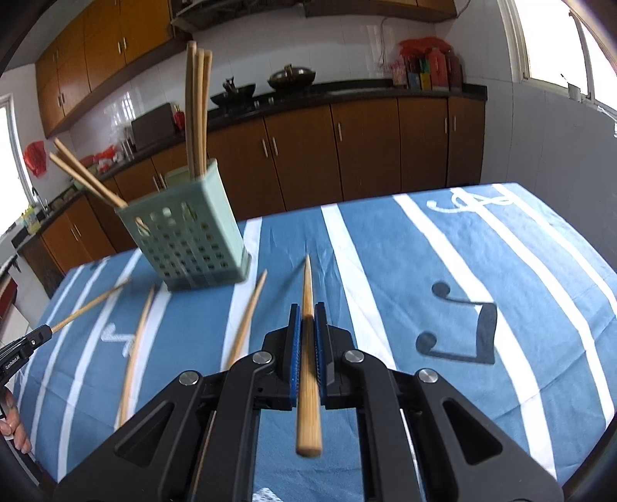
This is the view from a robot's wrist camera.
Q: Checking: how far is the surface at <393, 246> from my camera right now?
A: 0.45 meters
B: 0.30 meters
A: B
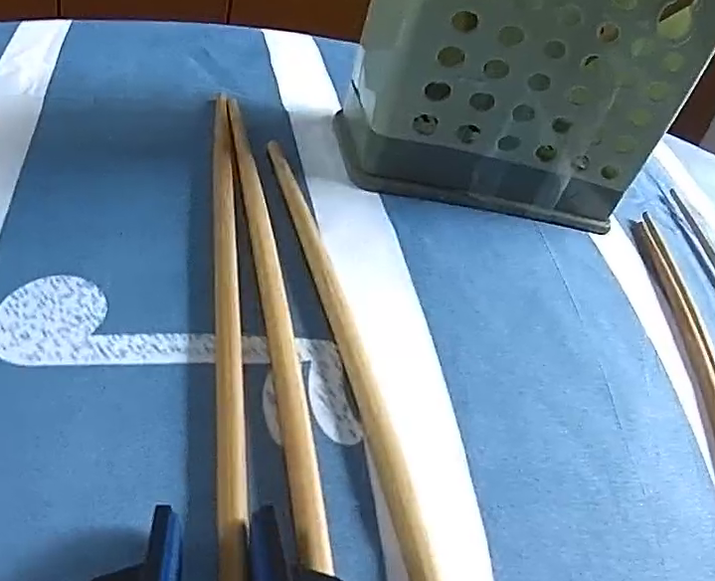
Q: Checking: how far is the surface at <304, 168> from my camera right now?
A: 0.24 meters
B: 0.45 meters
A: A
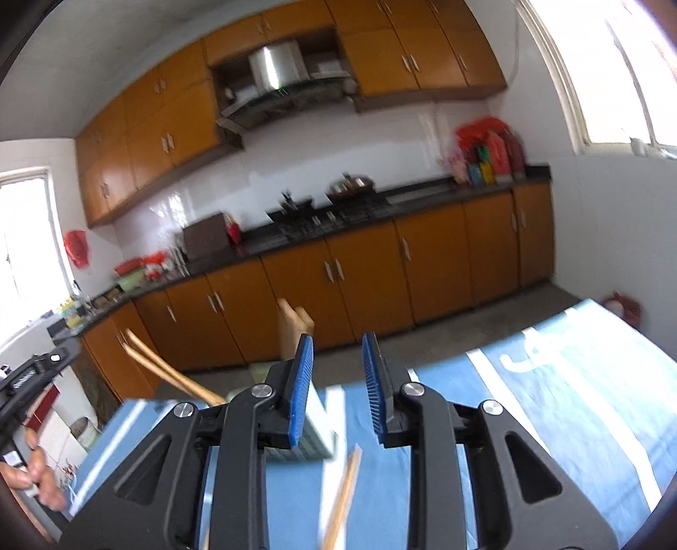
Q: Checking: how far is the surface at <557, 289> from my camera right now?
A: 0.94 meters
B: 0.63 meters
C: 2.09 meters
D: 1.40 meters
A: D
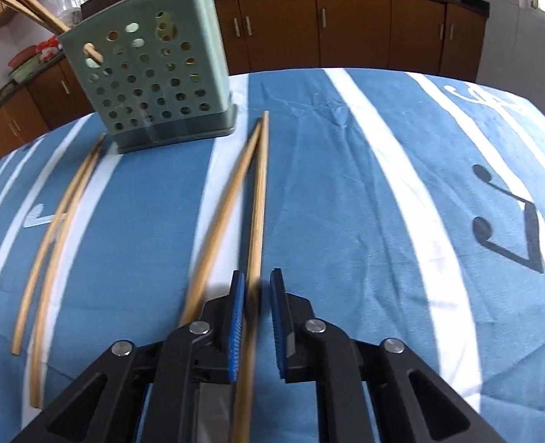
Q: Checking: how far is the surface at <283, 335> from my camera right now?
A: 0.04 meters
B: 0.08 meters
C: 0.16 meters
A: B
